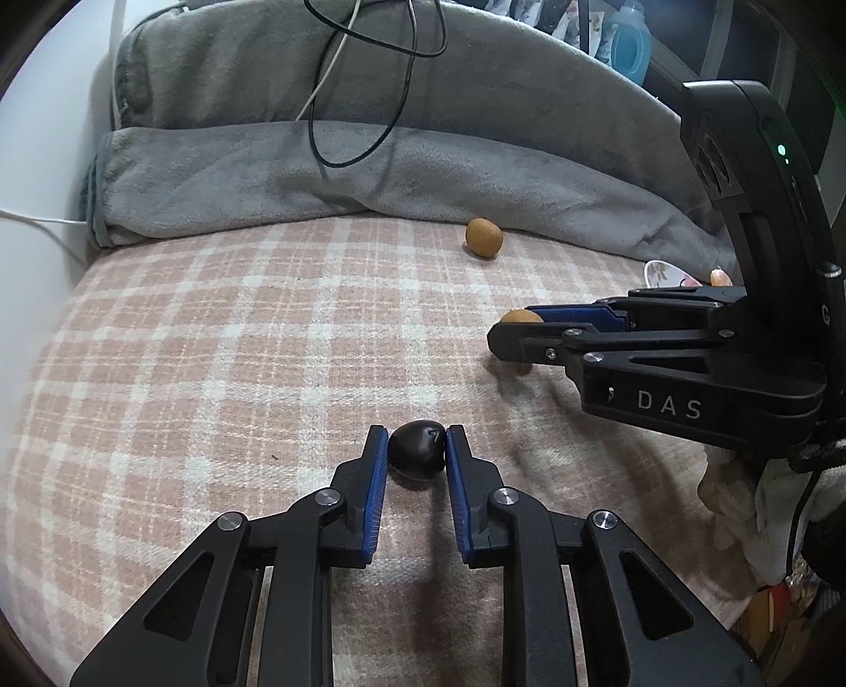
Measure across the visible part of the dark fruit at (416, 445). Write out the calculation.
Physical span ≈ 2.3 cm
Edges: (416, 420), (416, 480)
Span in pixels = 480 - 420 = 60 px
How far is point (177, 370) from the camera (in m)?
0.13
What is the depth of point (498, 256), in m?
0.24
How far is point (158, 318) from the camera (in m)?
0.14
